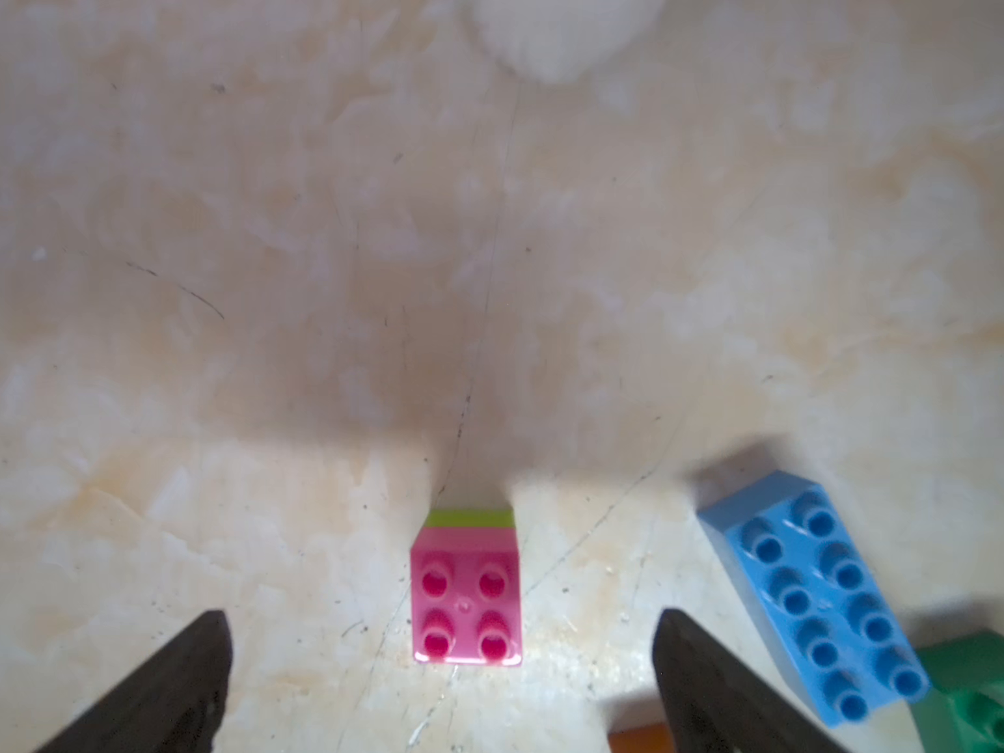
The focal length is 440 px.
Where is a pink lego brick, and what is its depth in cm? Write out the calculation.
Pixel: (464, 562)
Edges: (411, 596), (520, 594)
Size in pixels = sqrt((520 - 411)^2 + (596 - 594)^2) = 109 px
True size: about 3.1 cm
Distance = focal length * true size / size in pixels = 440 * 3.1 / 109 = 12.5 cm
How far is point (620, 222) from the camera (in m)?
0.155
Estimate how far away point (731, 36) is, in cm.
14.9
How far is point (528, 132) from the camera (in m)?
0.158
